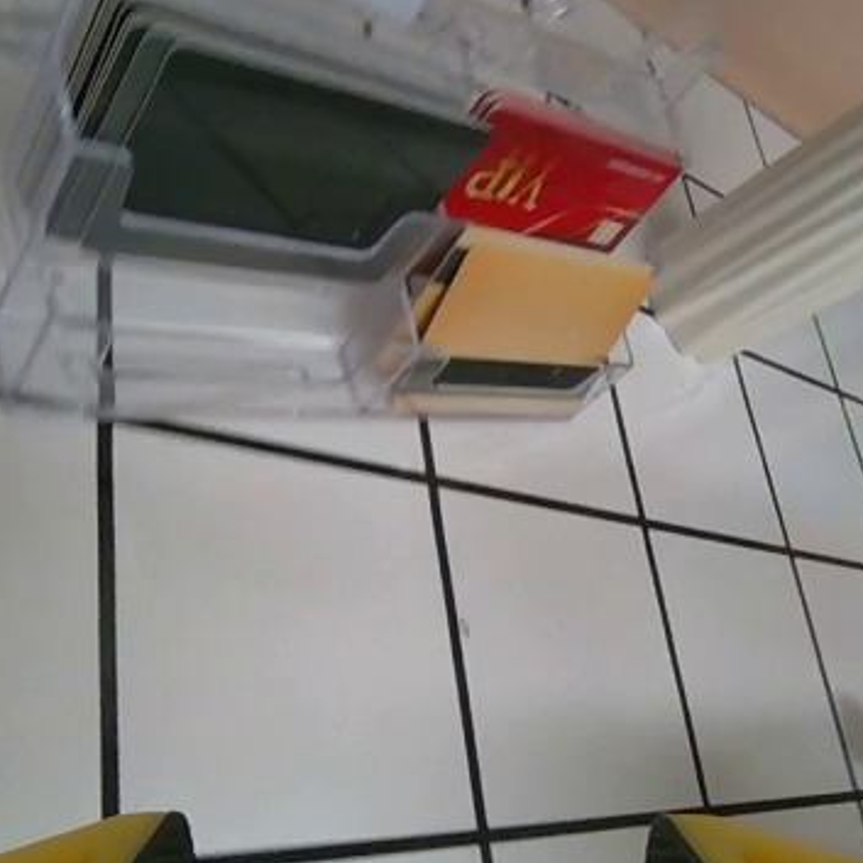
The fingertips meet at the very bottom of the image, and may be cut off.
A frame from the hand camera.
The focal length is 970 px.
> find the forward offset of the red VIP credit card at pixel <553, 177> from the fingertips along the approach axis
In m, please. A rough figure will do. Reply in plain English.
Counting only the direction the gripper points, the red VIP credit card at pixel <553, 177> is ahead of the jaw tips by 0.21 meters.
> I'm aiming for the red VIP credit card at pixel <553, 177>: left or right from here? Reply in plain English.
With the gripper as reference, the red VIP credit card at pixel <553, 177> sits to the right.
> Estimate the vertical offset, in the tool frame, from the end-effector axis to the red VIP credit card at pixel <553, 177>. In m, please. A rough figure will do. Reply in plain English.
The up/down offset of the red VIP credit card at pixel <553, 177> from the tool axis, in the gripper's frame, is 0.04 meters up.
